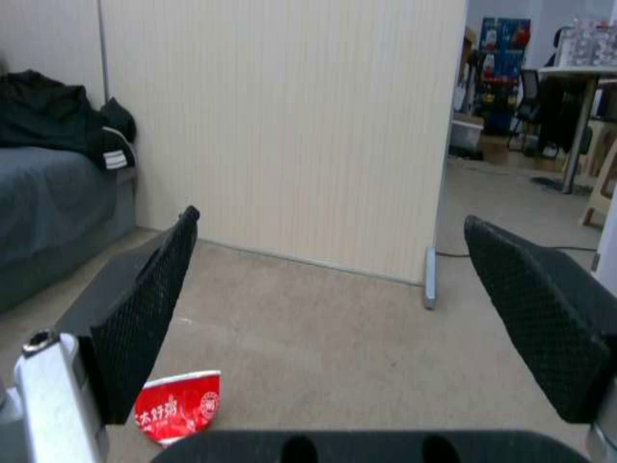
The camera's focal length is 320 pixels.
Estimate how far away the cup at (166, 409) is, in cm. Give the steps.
Physical size: about 14.8 cm
Edges: (134, 416), (219, 398)
Size in the image = sqrt((219 - 134)^2 + (416 - 398)^2) = 87 px
Distance = focal length * physical size / size in the image = 320 * 14.8 / 87 = 54.4 cm
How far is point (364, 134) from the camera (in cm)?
104.6
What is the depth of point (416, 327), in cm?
89.7
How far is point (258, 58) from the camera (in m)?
1.074
